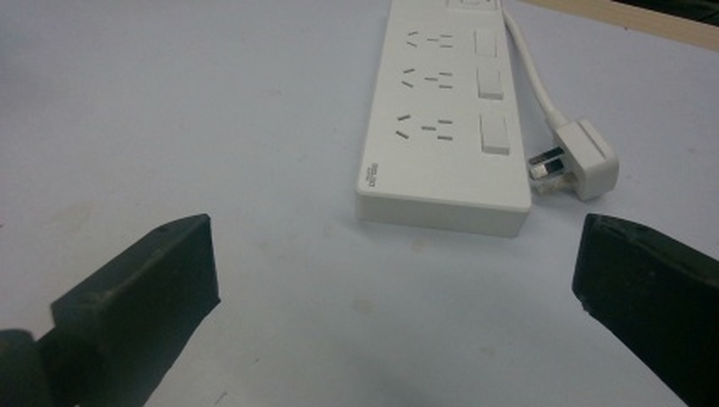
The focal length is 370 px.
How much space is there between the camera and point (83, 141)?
24.0 centimetres

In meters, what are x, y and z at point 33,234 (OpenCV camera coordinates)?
(-0.177, 0.017, 0.199)

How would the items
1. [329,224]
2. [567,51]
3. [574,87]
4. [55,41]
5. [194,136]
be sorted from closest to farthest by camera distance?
[329,224]
[194,136]
[574,87]
[567,51]
[55,41]

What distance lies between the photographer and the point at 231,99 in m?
0.261

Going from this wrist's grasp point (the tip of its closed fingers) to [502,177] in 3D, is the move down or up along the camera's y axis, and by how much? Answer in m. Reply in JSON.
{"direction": "up", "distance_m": 0.019}

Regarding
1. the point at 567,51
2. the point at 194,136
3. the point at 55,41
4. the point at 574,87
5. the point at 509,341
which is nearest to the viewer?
the point at 509,341

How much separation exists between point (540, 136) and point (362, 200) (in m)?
0.130

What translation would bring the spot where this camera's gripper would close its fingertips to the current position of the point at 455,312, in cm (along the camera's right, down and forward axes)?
(3.6, 4.5, 5.9)

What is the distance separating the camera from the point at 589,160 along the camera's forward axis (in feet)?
0.596

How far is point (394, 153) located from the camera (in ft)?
0.646

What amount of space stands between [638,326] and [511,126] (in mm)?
152

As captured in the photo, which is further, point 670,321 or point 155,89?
point 155,89

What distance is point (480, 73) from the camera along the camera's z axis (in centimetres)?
23.2

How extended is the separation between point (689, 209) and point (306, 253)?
21.0 centimetres

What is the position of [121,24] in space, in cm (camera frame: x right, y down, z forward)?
(-21.0, -15.8, 32.3)

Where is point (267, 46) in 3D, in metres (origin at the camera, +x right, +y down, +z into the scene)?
(-0.074, -0.127, 0.299)

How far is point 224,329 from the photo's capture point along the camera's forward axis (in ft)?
0.552

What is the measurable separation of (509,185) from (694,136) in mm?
150

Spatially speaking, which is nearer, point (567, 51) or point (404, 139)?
point (404, 139)

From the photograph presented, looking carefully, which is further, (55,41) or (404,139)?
(55,41)

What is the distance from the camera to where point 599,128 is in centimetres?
23.8

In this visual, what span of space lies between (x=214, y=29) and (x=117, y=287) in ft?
1.030

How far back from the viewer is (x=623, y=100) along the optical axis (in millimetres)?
252

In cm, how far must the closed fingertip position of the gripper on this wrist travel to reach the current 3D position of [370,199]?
7.3

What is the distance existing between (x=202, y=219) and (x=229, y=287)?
0.351 feet

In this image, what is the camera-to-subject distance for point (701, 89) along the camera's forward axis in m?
0.258

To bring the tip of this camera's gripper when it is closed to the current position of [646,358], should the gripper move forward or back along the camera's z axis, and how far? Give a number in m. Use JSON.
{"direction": "back", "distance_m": 0.041}
